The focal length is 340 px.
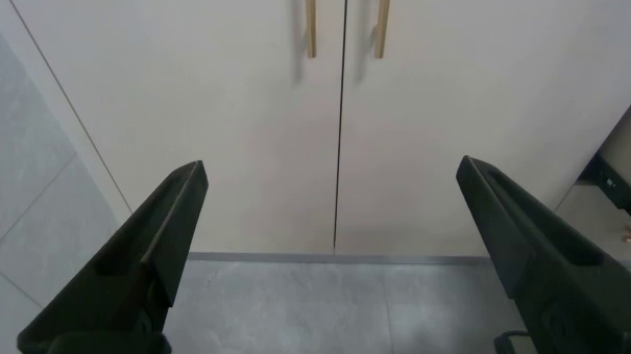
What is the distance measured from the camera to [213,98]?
1.640ft

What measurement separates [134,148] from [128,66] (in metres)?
0.15

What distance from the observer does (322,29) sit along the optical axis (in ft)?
1.42

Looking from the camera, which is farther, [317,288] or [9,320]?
[317,288]

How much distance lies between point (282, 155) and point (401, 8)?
0.919ft

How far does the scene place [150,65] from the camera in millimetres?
463

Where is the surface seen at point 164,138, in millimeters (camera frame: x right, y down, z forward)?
(-246, -62, 549)

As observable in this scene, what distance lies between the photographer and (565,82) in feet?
1.57

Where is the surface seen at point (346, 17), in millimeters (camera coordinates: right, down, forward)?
(38, -196, 421)

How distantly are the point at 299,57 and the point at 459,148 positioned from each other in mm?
297

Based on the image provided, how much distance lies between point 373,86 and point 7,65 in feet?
1.62

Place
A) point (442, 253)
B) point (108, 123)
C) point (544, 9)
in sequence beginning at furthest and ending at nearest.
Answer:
point (442, 253) → point (108, 123) → point (544, 9)

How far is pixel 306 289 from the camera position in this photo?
0.84 meters

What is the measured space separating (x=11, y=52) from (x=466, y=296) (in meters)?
0.97

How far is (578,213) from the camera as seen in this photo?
0.66 meters

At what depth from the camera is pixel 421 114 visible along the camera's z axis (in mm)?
516

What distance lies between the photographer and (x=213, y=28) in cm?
43.1

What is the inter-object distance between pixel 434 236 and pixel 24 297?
2.363 ft

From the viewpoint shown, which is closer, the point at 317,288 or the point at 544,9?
the point at 544,9

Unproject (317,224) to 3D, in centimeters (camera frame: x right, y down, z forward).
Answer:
(0.3, 9.8, 70.1)

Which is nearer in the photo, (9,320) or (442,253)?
(9,320)

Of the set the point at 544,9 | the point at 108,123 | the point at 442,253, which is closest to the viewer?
the point at 544,9

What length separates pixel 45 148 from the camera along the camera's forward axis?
50.5 cm
